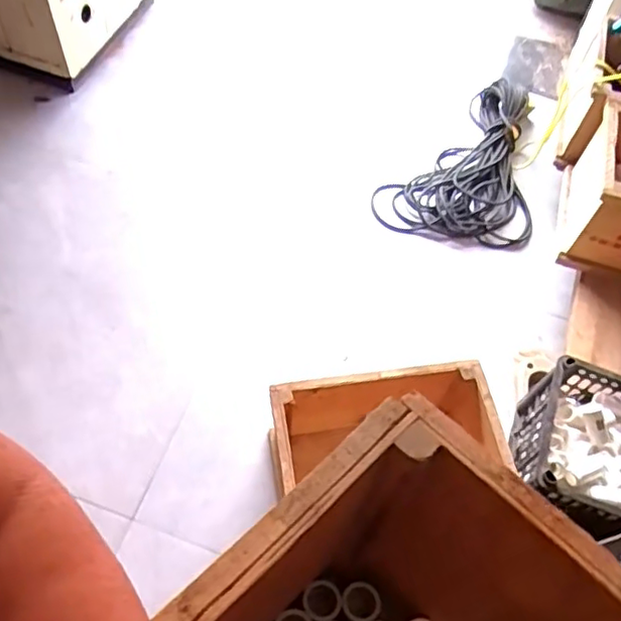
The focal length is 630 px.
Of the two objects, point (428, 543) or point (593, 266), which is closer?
point (428, 543)

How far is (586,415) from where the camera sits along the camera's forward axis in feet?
3.695

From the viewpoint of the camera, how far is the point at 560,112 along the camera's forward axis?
1.642m

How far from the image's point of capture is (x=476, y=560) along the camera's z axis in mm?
423

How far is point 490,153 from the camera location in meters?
1.771

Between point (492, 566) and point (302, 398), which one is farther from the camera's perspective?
point (302, 398)

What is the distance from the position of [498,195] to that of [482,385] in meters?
0.726

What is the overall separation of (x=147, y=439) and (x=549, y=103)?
1555 mm

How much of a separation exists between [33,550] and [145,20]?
6.282 feet

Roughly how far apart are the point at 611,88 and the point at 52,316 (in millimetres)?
1454

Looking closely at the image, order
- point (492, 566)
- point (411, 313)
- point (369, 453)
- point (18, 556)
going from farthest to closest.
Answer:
point (411, 313) → point (492, 566) → point (369, 453) → point (18, 556)

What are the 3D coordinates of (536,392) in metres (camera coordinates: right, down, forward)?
(0.449, 0.163, 1.248)

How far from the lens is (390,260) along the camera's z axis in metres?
1.720

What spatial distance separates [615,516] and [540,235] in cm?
80.9

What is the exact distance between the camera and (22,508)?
0.840 feet

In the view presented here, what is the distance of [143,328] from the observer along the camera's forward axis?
1567mm

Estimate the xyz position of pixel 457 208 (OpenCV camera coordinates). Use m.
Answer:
(0.397, -0.277, 1.705)

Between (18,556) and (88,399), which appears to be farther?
(88,399)

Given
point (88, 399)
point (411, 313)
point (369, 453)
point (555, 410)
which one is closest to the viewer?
point (369, 453)

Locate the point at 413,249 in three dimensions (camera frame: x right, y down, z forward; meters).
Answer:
(0.280, -0.165, 1.706)

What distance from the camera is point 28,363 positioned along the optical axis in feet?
5.020

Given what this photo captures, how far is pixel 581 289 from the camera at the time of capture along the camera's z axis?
1531 millimetres

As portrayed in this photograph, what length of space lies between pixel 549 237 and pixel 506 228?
4.86 inches
